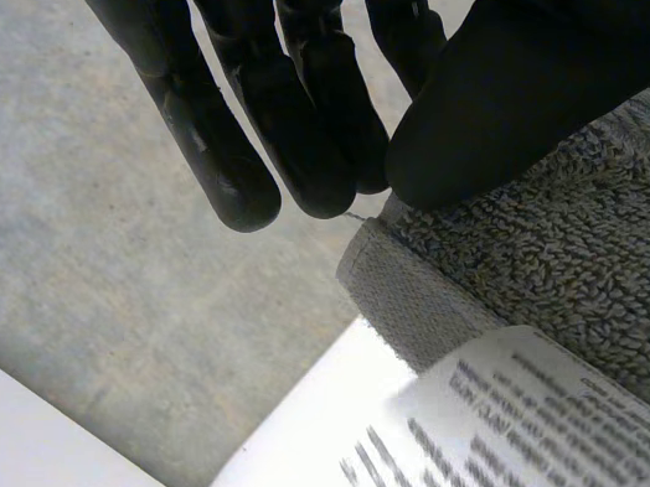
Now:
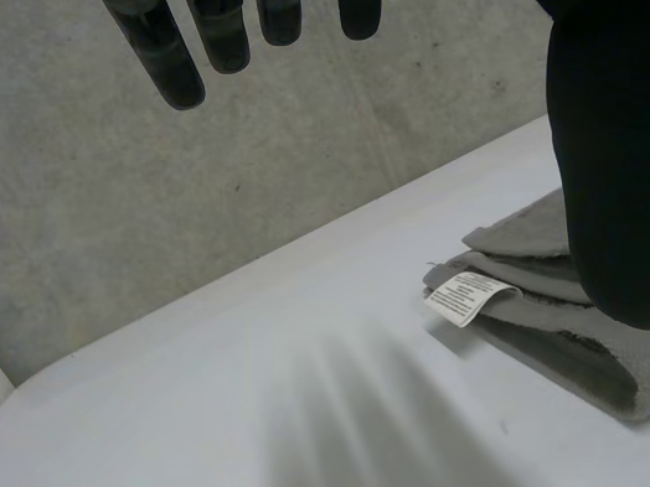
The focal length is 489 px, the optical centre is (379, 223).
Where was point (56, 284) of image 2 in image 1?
[192, 366]
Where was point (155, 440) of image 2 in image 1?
out of view
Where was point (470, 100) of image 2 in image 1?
out of view
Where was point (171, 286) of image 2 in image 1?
[328, 320]
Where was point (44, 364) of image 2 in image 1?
[217, 468]
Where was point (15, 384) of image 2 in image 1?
out of view
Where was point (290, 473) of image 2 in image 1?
out of view
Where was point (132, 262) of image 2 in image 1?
[268, 306]
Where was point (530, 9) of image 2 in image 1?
out of view
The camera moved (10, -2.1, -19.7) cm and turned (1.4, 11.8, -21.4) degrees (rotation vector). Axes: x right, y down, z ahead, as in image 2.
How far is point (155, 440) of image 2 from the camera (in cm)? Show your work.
Same point in image 1: out of view, so can't triangulate
Depth ≈ 32.5 cm
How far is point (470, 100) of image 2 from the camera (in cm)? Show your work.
Same point in image 1: out of view, so can't triangulate
Depth ≈ 74.2 cm
